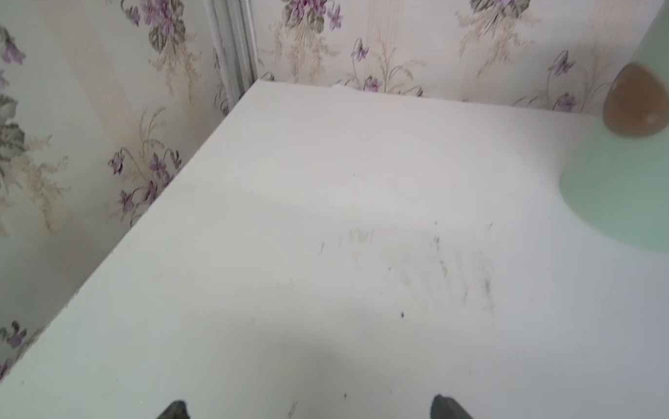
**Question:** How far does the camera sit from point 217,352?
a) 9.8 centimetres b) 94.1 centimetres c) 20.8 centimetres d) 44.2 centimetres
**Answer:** c)

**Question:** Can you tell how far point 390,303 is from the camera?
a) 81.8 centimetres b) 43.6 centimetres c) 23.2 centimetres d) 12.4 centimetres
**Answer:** c)

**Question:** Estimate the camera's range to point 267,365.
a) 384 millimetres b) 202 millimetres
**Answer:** b)

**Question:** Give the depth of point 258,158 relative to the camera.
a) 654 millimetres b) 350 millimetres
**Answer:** b)

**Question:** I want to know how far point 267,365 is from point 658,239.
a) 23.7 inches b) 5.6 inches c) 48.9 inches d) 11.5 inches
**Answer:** d)

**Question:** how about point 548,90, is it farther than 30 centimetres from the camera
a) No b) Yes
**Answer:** b)

